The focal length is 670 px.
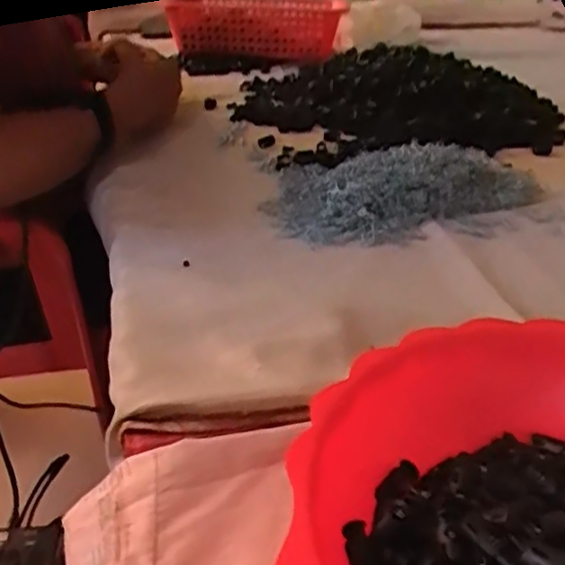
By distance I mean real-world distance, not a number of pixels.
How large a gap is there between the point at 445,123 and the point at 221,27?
43.3 cm

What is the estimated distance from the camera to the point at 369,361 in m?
0.33

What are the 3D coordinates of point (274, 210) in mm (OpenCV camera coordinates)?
(-7, -67, 631)

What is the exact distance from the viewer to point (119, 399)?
430 millimetres

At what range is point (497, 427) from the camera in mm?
359

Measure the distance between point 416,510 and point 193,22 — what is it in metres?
0.90

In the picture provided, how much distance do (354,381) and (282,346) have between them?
0.13 meters

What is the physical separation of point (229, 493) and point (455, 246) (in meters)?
0.31

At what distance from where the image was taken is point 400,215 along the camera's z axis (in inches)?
23.84

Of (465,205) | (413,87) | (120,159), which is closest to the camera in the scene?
(465,205)

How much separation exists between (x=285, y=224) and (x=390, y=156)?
0.399ft

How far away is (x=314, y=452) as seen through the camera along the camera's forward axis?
292mm

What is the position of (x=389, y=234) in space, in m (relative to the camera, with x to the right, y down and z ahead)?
(0.094, -0.042, 0.585)

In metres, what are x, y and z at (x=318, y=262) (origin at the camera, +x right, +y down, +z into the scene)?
(0.030, -0.017, 0.556)

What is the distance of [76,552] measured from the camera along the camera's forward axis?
13.66 inches

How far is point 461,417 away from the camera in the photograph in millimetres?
351

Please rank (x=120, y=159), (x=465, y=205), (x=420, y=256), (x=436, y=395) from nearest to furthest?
(x=436, y=395), (x=420, y=256), (x=465, y=205), (x=120, y=159)

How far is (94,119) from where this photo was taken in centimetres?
67.1

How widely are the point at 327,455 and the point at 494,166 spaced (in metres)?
0.45

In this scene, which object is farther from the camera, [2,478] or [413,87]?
[2,478]

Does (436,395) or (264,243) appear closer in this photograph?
(436,395)

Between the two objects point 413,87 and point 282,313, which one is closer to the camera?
point 282,313

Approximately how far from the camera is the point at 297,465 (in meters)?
0.28
